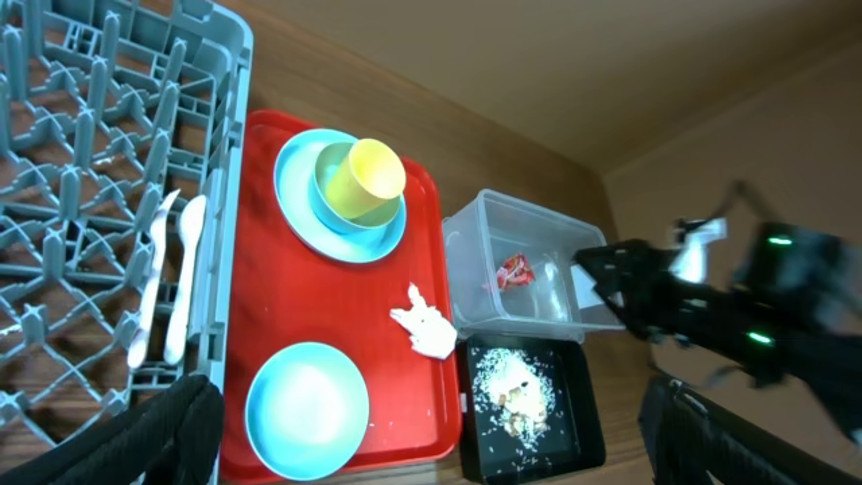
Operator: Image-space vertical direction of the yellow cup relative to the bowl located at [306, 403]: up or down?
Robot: up
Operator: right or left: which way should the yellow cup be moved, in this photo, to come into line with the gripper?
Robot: right
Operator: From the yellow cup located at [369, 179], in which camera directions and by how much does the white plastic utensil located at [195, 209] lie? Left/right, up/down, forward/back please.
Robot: left by 14.9cm, down by 3.9cm, back by 8.3cm
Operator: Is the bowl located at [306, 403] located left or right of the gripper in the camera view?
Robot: left
